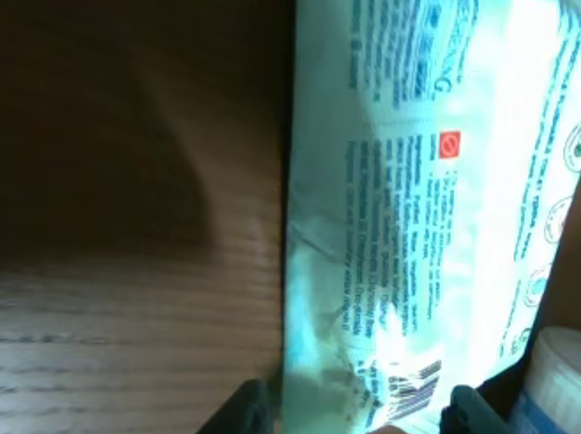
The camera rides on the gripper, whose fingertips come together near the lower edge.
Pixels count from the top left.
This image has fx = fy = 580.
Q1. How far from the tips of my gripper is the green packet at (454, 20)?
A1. Roughly 7.1 centimetres

